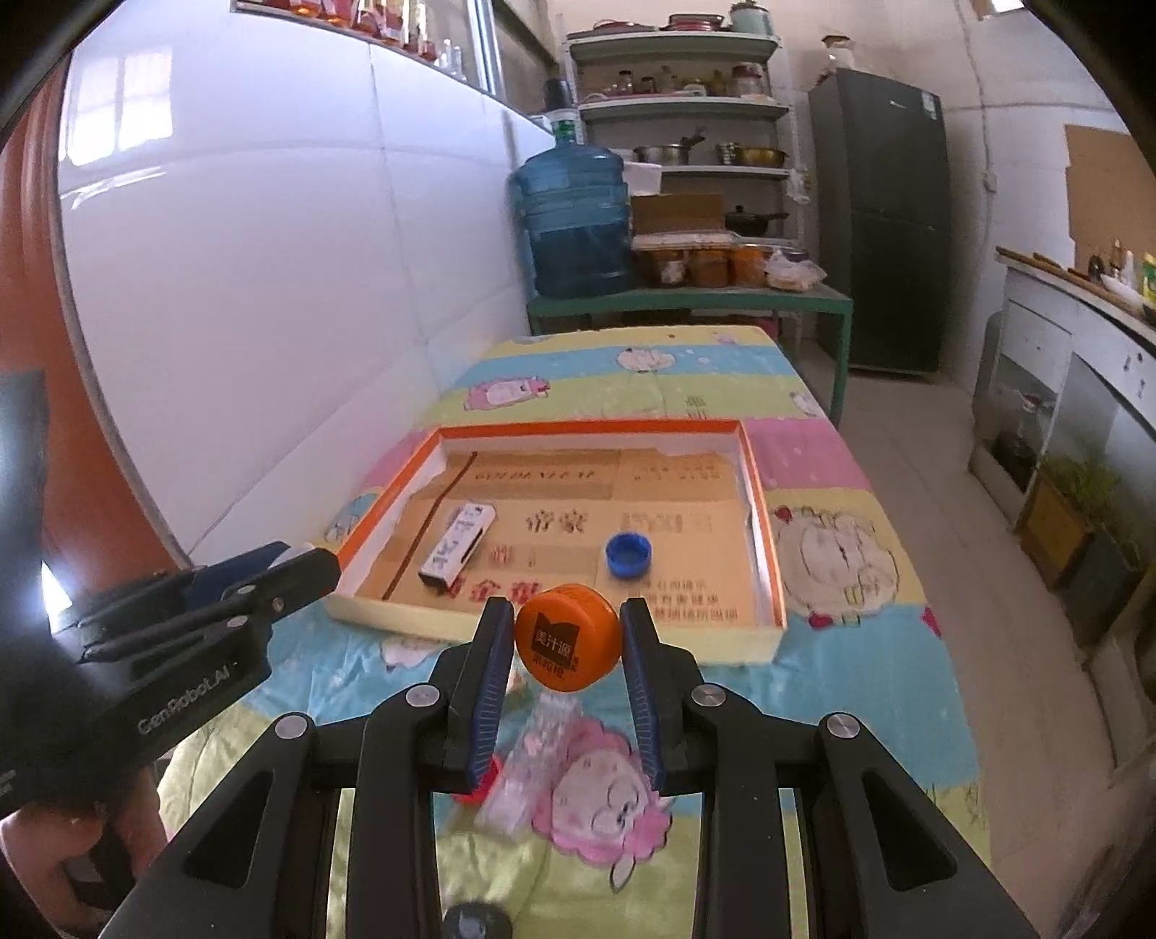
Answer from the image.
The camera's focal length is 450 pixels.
When you look at this picture and think about how far things are from the camera, which would you say is nearer, the blue cap or the cartoon quilt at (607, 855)?
A) the cartoon quilt
B) the blue cap
A)
Judging by the image, how wide do you think the blue cap is?
A) 5.1 centimeters
B) 3.0 centimeters
C) 8.6 centimeters
D) 14.5 centimeters
B)
